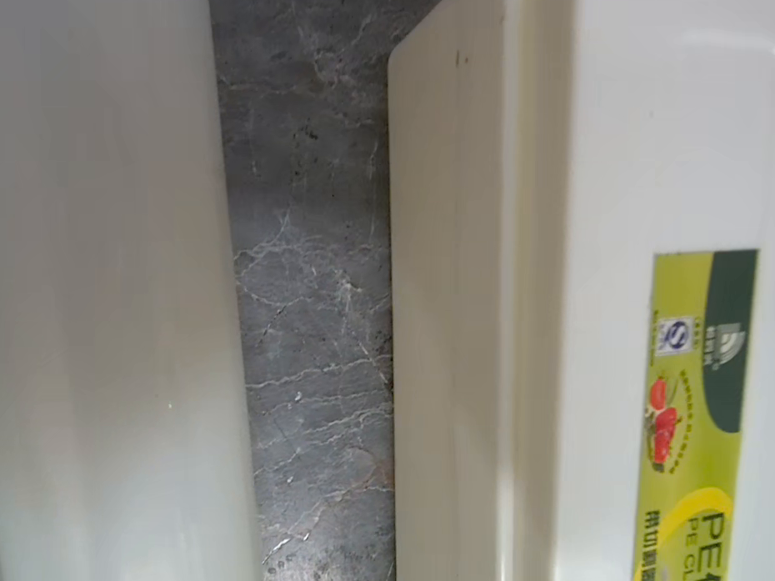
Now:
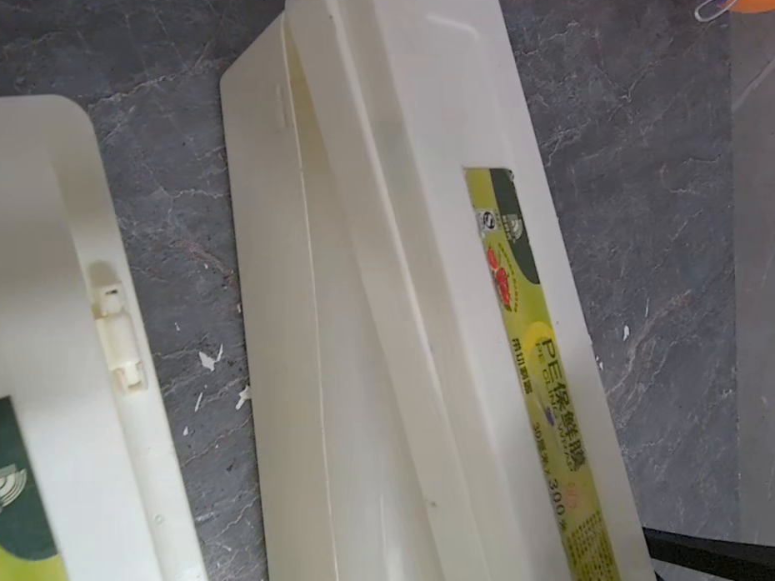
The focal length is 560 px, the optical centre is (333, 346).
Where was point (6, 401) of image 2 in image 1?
[761, 252]
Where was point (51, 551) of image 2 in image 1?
[742, 424]
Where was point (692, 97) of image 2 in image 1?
out of view
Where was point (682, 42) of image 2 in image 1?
out of view
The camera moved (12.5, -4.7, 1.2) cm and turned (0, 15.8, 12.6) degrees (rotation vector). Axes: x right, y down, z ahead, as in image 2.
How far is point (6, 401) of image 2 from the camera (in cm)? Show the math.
Same point in image 1: (761, 252)
Lens distortion: small
With the camera's turn undone = (761, 252) rotated by (0, -15.8, -12.6) degrees = (531, 202)
Shift in x = 531 − 6 = 525 px
Pixels from centre = 531 − 333 = 198 px
Depth = (focal length × move right − pixels from centre × move ahead) / shift = (560 × 12.5 − 198 × 1.2) / 525 = (7000 − 237.6) / 525 = 6762.4 / 525 = 12.9 cm
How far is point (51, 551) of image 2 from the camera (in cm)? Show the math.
Same point in image 1: (742, 424)
Lens distortion: small, but non-square pixels can throw off triangulation
Depth ≈ 13.6 cm
